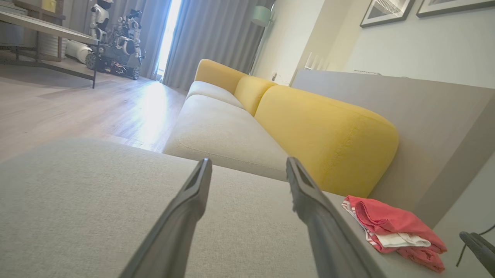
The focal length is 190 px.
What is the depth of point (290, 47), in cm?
219.5
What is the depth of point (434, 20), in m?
1.008
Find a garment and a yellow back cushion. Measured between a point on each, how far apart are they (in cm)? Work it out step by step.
Garment: pixel (384, 219), depth ~ 41.5 cm
Yellow back cushion: pixel (341, 138), depth ~ 74.2 cm
Gap in the image plane ~ 20.8 cm
Depth gap = 74.2 - 41.5 = 32.7 cm
Distance = sqrt(gap in the image plane**2 + depth gap**2) = sqrt(20.8**2 + 32.7**2) = 38.8 cm
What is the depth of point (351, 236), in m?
0.062
